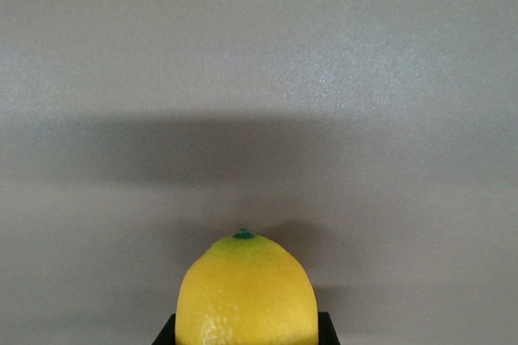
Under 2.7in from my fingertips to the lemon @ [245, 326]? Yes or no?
yes
